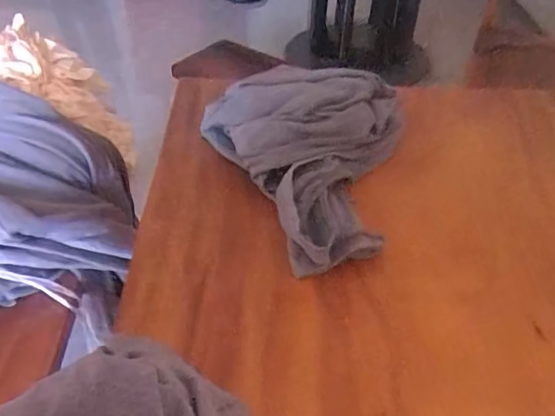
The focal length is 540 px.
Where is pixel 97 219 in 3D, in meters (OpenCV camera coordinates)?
(-0.377, 0.024, 1.129)

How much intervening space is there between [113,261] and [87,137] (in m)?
0.27

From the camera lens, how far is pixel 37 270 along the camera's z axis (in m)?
1.04

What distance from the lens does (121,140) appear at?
1441 mm

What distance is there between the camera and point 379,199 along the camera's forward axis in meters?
0.92

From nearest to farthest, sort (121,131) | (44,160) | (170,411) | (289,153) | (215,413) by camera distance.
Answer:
(170,411), (215,413), (289,153), (44,160), (121,131)

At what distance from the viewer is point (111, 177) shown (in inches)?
45.78

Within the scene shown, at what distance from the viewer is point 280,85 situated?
37.52 inches

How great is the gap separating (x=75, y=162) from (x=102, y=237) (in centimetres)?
16.4

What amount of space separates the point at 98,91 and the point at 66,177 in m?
0.32

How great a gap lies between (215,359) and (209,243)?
0.23m

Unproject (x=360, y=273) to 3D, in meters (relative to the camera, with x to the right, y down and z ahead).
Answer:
(0.116, 0.093, 0.757)

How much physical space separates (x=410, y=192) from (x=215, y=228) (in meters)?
0.34

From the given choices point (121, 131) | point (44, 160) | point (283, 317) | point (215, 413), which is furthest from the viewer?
point (121, 131)

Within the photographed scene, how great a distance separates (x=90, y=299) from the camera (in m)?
1.11

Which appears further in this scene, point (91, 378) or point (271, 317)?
point (271, 317)

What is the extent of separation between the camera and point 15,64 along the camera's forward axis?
119.1 centimetres

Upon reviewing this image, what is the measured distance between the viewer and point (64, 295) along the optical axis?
107.5 cm

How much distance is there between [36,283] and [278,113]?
1.882 ft

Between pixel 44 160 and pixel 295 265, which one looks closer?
pixel 295 265

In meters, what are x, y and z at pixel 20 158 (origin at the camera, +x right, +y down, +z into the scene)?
(-0.514, -0.099, 1.076)

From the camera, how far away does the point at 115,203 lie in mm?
1153
